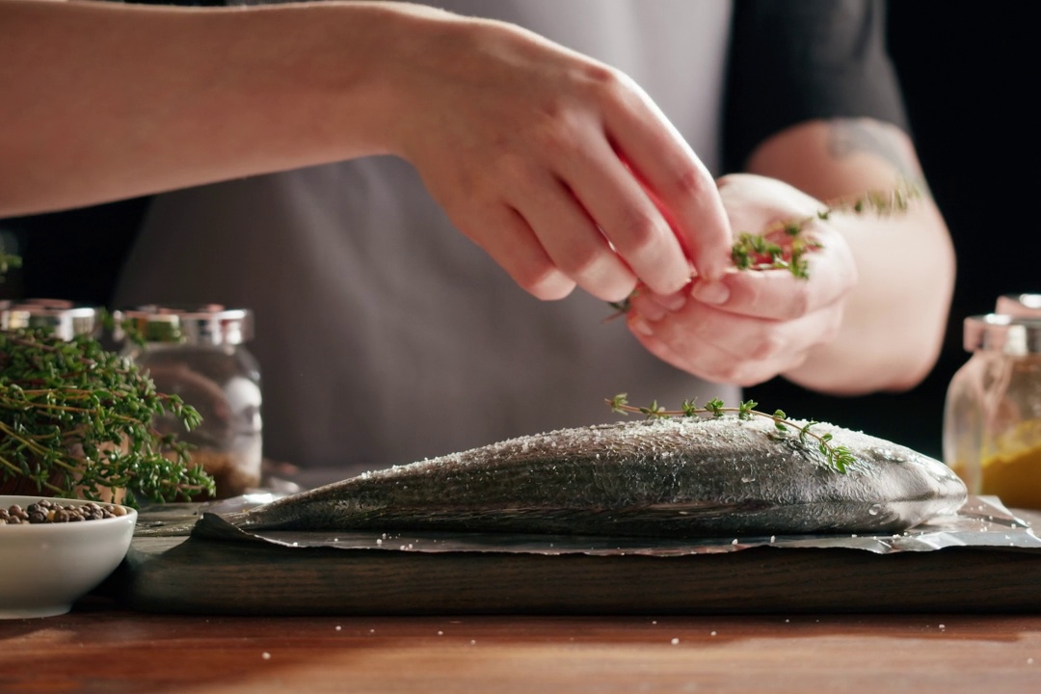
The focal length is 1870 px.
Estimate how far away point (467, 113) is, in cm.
73.9
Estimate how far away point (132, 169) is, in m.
0.859
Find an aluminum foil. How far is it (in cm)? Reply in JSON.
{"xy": [916, 539], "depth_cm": 70.2}
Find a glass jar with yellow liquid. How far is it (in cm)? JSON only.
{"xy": [1022, 405], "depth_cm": 86.3}
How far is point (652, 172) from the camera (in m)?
0.730
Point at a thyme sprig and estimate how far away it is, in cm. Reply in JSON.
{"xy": [797, 235], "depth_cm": 87.9}
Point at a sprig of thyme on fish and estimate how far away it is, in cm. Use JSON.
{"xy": [745, 413], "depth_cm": 75.5}
